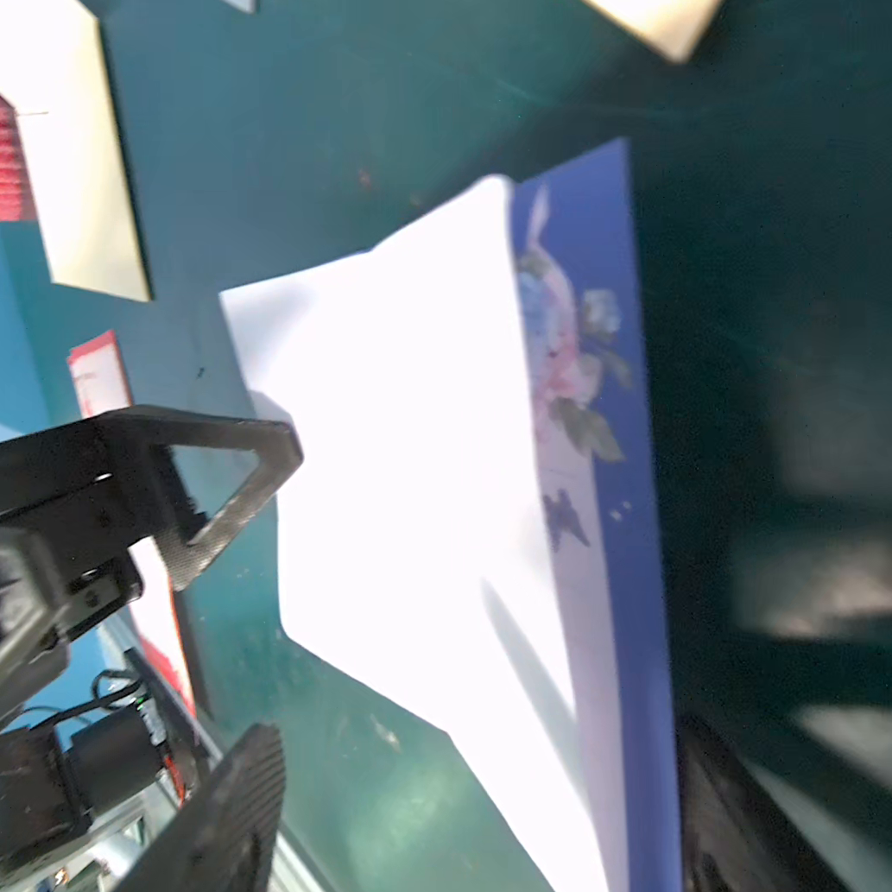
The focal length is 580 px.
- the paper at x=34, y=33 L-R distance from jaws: Left by 216 mm.
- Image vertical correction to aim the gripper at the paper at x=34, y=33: Up.
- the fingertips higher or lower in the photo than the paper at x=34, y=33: Lower.
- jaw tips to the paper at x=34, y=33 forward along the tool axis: 283 mm.
